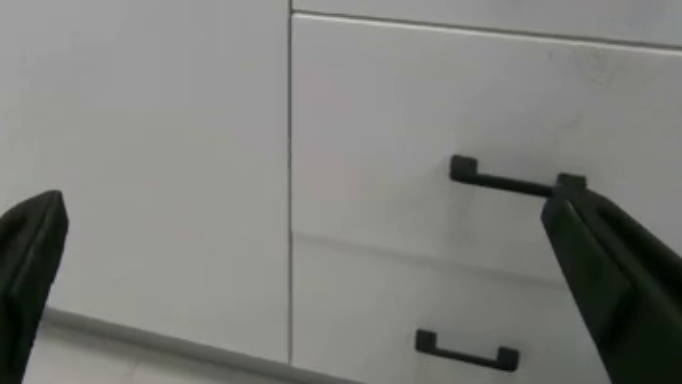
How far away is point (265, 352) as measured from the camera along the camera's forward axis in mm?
712

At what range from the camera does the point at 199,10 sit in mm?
499

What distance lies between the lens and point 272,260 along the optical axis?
24.73 inches

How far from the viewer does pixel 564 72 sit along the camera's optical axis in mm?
478

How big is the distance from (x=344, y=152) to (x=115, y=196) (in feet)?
0.80

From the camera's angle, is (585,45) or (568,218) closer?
(568,218)

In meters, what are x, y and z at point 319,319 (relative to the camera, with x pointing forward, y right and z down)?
(0.668, -0.024, 0.136)

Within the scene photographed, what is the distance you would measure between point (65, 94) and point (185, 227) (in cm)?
16.9

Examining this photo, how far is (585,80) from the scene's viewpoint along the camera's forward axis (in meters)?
0.48

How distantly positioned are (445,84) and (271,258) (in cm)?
24.4

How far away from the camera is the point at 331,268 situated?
62.3 cm

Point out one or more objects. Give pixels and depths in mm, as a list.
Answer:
- drawers (578, 121): 497 mm

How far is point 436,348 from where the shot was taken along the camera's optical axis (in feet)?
2.14

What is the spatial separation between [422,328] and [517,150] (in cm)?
22.1

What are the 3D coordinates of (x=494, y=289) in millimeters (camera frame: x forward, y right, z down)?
(601, 139, 92)

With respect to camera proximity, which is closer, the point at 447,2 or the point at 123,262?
the point at 447,2

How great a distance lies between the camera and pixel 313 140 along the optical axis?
545mm

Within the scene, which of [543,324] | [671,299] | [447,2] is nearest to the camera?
[671,299]
